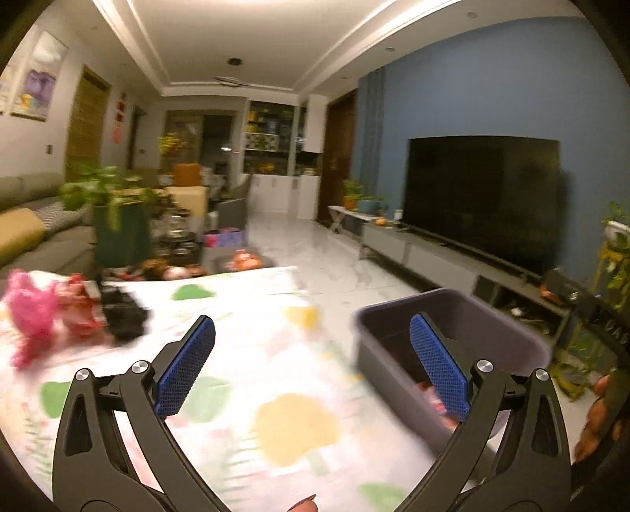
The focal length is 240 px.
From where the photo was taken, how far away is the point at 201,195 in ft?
5.70

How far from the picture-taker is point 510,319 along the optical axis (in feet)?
0.85

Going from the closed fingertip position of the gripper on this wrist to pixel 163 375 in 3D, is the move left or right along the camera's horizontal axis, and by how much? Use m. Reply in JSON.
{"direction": "left", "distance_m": 0.049}

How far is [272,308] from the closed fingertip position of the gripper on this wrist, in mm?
204

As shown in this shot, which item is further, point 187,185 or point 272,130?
point 272,130

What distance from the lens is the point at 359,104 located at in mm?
2864

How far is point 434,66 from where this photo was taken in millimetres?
1556

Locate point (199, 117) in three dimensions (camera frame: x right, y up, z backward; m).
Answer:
(-2.242, 2.664, -3.828)

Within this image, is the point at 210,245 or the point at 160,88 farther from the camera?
the point at 160,88

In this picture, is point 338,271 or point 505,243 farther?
point 338,271

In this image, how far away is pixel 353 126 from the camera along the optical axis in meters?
3.11

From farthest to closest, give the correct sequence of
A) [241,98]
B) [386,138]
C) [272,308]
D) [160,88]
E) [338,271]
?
[241,98]
[160,88]
[386,138]
[338,271]
[272,308]

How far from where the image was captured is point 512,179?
1.05m

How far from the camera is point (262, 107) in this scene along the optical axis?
4.09m

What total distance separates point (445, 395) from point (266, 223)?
3.75m

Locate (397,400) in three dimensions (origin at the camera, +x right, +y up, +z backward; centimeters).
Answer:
(7.8, -13.8, -18.1)

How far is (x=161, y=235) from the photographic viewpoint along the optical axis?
778mm

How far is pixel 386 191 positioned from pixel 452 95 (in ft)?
4.23

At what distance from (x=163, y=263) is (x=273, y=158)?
4283 mm

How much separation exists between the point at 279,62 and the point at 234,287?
3767 mm

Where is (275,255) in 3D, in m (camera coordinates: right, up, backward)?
(-0.363, -0.037, -2.307)

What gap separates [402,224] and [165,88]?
479.8cm

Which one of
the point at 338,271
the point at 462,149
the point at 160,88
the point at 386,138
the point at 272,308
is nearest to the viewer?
the point at 272,308

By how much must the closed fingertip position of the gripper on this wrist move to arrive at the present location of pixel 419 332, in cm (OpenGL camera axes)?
(4.7, -0.1, 3.7)

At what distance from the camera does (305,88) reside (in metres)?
3.65

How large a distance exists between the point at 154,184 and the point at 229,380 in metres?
2.83

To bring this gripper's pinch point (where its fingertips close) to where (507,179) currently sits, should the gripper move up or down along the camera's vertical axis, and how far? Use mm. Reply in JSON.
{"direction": "up", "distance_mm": 493}
